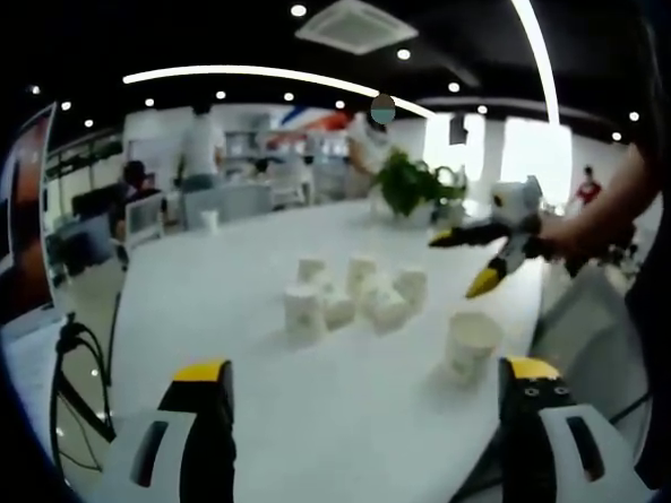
d(pixel (473, 341), the green leafy potted plant located at (411, 183)) (millimeters)	715
farther item, pixel (371, 369) vs the broad white glossy worktop located at (256, 263)	broad white glossy worktop located at (256, 263)
pixel (217, 211) depth (from camera) (millimeters)	1068
depth diff pixel (180, 181) - the green leafy potted plant located at (411, 183) (millimeters)	1156
range to pixel (515, 172) (millimeters)	3785
pixel (388, 464) depth estimate (millimeters)	167
